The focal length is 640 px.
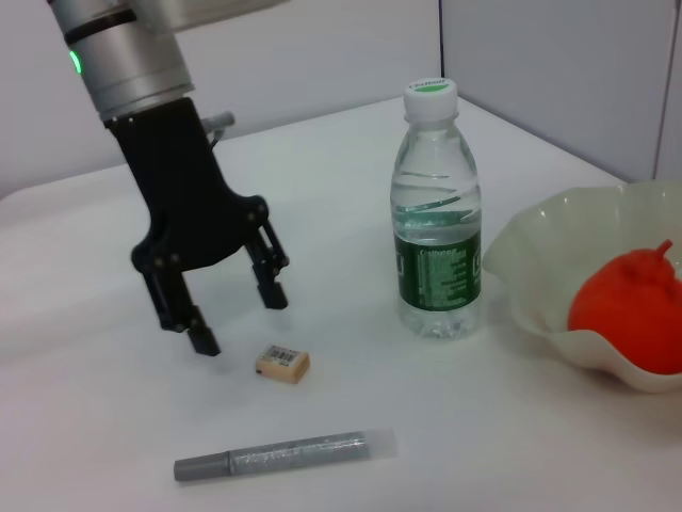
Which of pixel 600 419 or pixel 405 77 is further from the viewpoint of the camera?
pixel 405 77

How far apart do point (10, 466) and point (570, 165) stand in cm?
56.8

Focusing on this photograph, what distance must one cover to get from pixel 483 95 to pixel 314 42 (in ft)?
0.755

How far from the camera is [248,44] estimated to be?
0.819 m

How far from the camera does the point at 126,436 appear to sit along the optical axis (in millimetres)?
419

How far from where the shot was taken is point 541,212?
19.57 inches

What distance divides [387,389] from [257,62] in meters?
0.548

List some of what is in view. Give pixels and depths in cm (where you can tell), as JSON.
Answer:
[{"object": "small tan eraser", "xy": [282, 364], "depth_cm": 44.2}, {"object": "water bottle", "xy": [437, 251]}, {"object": "grey pen-like stick", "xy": [286, 453], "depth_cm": 38.0}]

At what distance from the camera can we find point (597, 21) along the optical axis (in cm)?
61.2

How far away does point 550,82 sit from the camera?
705 mm

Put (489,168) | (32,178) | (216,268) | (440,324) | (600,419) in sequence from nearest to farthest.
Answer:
(600,419) → (440,324) → (216,268) → (489,168) → (32,178)

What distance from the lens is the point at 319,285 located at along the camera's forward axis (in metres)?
0.542

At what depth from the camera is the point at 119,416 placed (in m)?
0.435

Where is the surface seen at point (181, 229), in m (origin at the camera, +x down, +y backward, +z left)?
(-0.016, -0.370, 0.095)

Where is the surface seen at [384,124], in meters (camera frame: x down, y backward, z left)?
(-0.174, -0.841, -0.047)

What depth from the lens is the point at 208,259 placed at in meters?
0.382

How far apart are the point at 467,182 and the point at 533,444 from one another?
0.163 metres

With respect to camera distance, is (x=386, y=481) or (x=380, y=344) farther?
(x=380, y=344)
